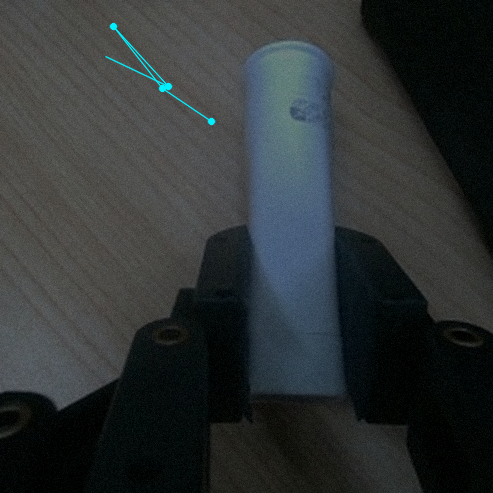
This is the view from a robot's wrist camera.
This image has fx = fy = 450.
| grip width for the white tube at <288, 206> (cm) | 1.8 |
